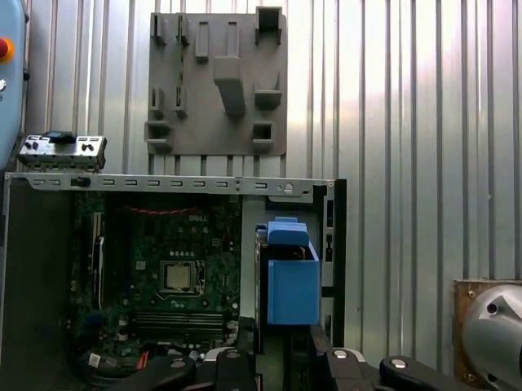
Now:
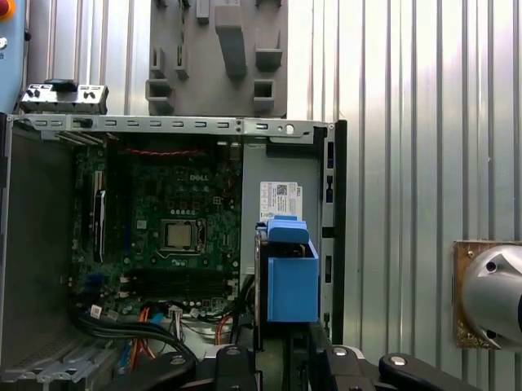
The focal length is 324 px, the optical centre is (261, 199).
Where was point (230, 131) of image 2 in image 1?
[229, 191]
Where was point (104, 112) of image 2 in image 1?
[102, 163]
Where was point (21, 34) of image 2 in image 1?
[20, 76]
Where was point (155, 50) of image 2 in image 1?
[154, 90]
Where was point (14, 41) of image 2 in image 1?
[13, 83]
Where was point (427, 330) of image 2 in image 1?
hidden
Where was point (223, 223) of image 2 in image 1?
[222, 264]
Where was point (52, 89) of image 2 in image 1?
[50, 140]
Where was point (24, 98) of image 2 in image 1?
[22, 150]
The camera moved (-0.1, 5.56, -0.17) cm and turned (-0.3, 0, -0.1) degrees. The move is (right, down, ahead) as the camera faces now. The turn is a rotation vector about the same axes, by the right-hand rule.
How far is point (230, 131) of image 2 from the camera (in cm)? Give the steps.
Same point in image 1: (229, 191)
Lens distortion: small
With the camera's turn undone = (229, 191) rotated by (0.3, 0, 0.1) degrees = (229, 189)
Shift in y = 189 − 131 = 58 px
Pixels from centre = 189 − 199 = -10 px
Depth = (focal length × move down − pixels from centre × move ahead) / shift = (324 × 5.56 − (-10) × (-0.17)) / 58 = (1801.44 − 1.7) / 58 = 1799.74 / 58 = 31.0 cm
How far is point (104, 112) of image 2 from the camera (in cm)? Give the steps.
Same point in image 1: (102, 163)
Lens distortion: small
With the camera's turn undone = (102, 163) rotated by (0.3, 0, 0.1) degrees = (102, 161)
Shift in y = 161 − 112 = 49 px
Pixels from centre = 161 − 199 = -38 px
Depth = (focal length × move down − pixels from centre × move ahead) / shift = (324 × 5.56 − (-38) × (-0.17)) / 49 = (1801.44 − 6.46) / 49 = 1794.98 / 49 = 36.6 cm
